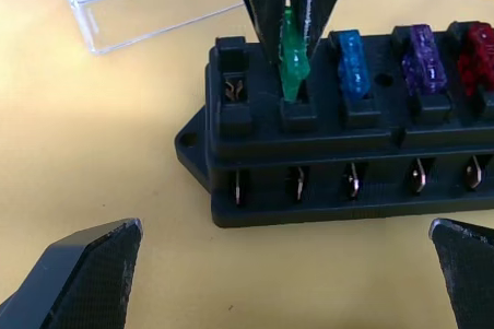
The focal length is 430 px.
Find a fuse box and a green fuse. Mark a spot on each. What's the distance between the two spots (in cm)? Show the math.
Fuse box: pixel (414, 120), depth ≈ 11.2 cm
Green fuse: pixel (295, 68), depth ≈ 9.9 cm
Offset across the image ≈ 3.4 cm
Depth offset = 11.2 − 9.9 = 1.3 cm
Straight-line distance = √(offset across the image² + depth offset²) = √(3.4² + 1.3²) = 3.6 cm
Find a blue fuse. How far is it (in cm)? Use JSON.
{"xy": [353, 74], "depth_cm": 11.1}
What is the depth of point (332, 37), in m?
0.121
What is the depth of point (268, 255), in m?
0.127
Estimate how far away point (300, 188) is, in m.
0.121
